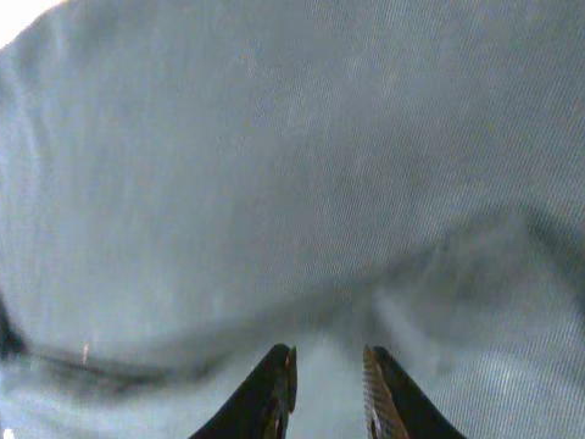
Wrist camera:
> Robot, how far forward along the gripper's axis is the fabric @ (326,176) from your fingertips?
Approx. 58mm.
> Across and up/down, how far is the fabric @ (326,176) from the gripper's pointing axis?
Left 1mm and up 28mm.
